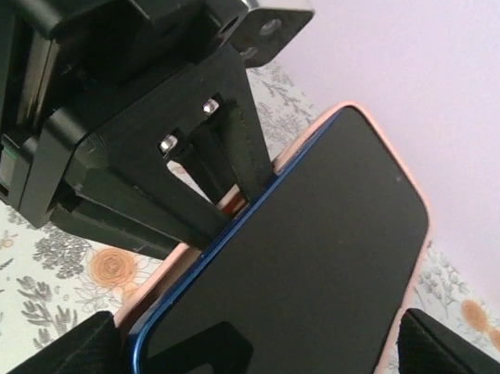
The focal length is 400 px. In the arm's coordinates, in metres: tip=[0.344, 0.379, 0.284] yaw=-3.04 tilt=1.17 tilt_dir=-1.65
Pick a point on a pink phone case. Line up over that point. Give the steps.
Pink phone case: at (182, 256)
Going straight down, the gripper lands at: (248, 348)
Error right in the image ≈ -0.020 m
Error up in the image ≈ 0.023 m
Image right, in the arm's axes = (cos(yaw), sin(yaw)) = (cos(-3.04), sin(-3.04)) = (-0.995, -0.101)
Image up, in the arm's axes = (-sin(yaw), cos(yaw)) = (0.101, -0.995)
Move = error right × image right + error up × image up = -0.020 × (-0.995, -0.101) + 0.023 × (0.101, -0.995) = (0.022, -0.021) m
Goal = tip + move = (0.344, 0.379) + (0.022, -0.021) = (0.366, 0.358) m
Distance to move = √(0.022² + (-0.021)²) = 0.030 m
Lined up before moving (within 0.02 m)? 0.030 ≥ 0.02, so no
